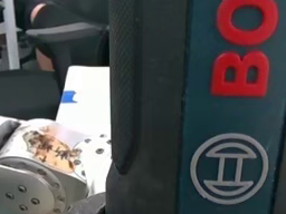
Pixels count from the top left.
**Question:** the spot at (88, 120) or the spot at (231, 87) nearer to camera
**Answer:** The spot at (231, 87).

**Question:** the depth at the spot at (11, 189)?
**Answer:** 28.0 cm.

**Question:** In the actual world, the spot at (11, 189) is how far from the spot at (160, 138)?
**Answer:** 23.7 cm.

**Question:** what's the real distance the spot at (201, 191) to the spot at (231, 87)
**Answer:** 1.6 cm.

**Question:** What's the straight distance from the spot at (147, 158) over to the spot at (152, 213)?
**Answer:** 0.9 cm.

**Question:** In this picture, how far from the camera is the spot at (160, 138)?
**Answer:** 6.5 cm.

**Question:** does the spot at (201, 191) exceed 4.8 cm in distance from the camera
**Answer:** Yes.

